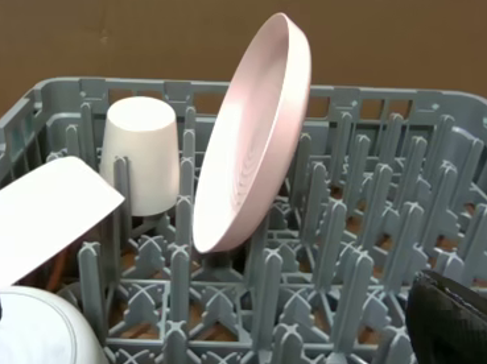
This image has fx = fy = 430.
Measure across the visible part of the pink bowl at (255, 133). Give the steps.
True size ≈ 15.3 cm
Edge pixels: (216, 250), (292, 22)
Apparent size = √((292 − 216)² + (250 − 22)²) = 240 px
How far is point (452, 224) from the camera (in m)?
0.384
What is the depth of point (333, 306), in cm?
31.5
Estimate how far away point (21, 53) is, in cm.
60.7
